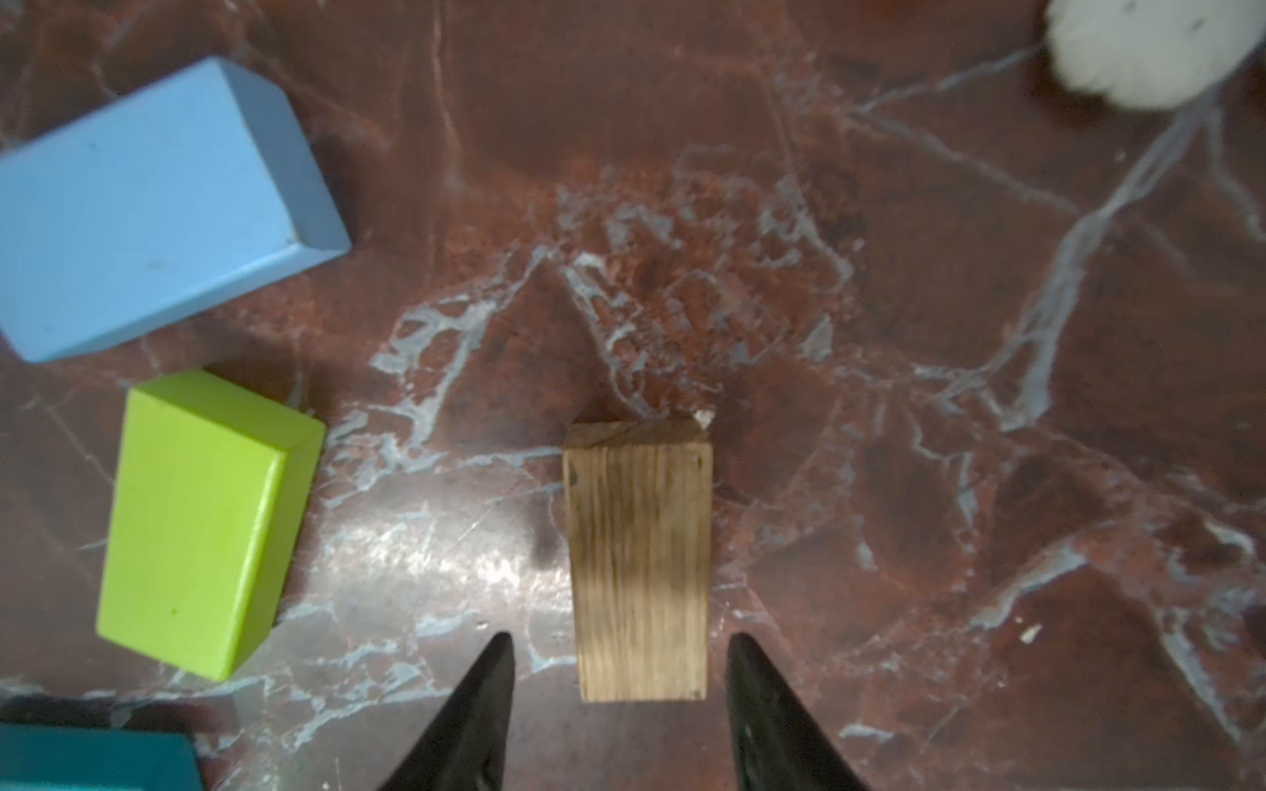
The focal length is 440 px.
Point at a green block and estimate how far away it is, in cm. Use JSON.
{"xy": [217, 454], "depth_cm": 8.8}
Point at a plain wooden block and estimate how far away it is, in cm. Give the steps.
Pixel: (635, 468)
Opposite edges: (571, 562), (710, 559)
Size in pixels = sqrt((710 - 571)^2 + (562 - 559)^2) = 139 px
Actual size ≈ 2.9 cm
Depth = focal length * actual size / size in pixels = 440 * 2.9 / 139 = 9.2 cm
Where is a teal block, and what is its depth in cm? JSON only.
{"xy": [129, 759], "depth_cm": 12.0}
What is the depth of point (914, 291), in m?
0.09
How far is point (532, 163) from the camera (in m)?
0.09
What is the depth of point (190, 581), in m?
0.10
